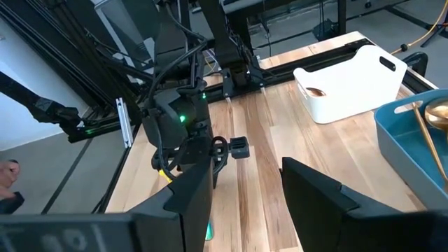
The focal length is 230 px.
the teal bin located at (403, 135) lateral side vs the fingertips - right
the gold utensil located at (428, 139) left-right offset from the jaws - 30.5 centimeters to the right
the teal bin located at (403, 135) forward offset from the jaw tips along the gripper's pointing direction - 28.4 centimeters
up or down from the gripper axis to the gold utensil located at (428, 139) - down
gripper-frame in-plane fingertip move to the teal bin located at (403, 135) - 30.9 centimeters to the right, 10.6 centimeters down
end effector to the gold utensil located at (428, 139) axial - 23.0 centimeters
